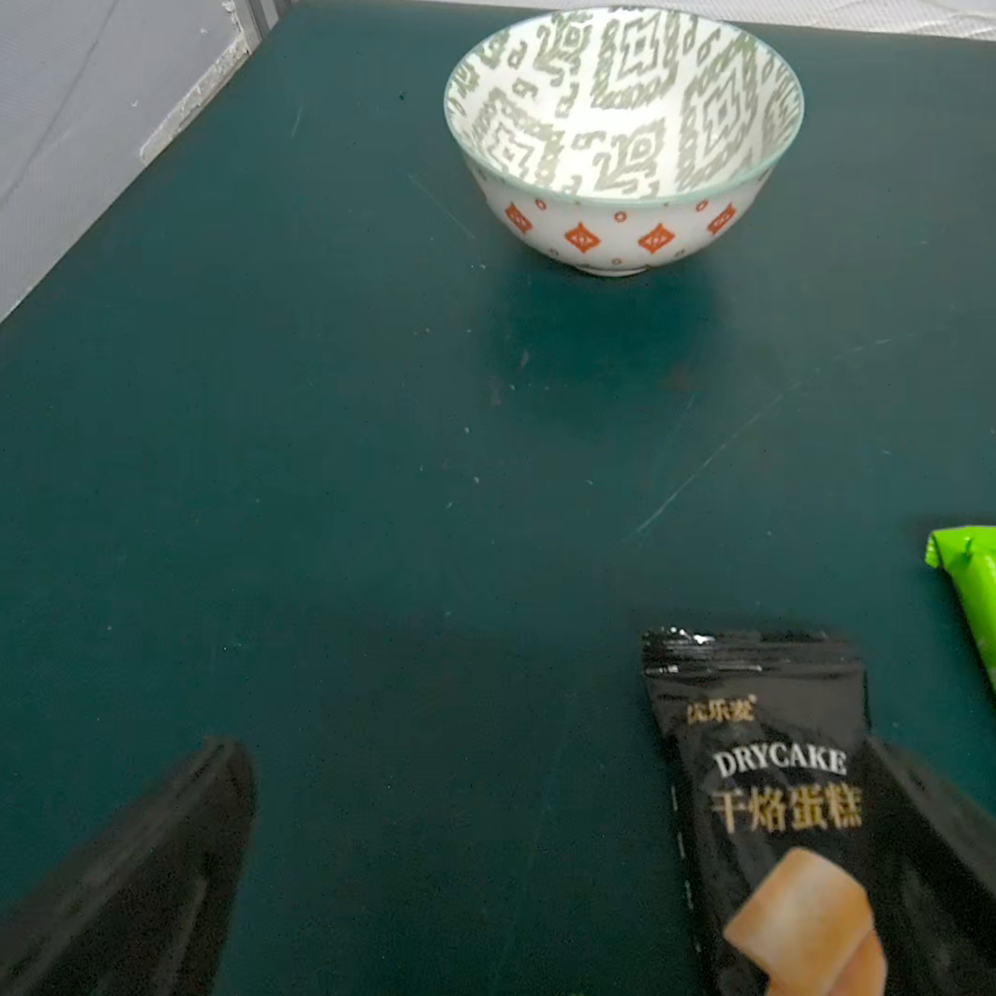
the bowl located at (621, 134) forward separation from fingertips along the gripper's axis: 23.9 centimetres.
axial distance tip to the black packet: 2.0 centimetres.
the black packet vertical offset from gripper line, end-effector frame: Down: 2.9 centimetres.
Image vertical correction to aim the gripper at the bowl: Up.
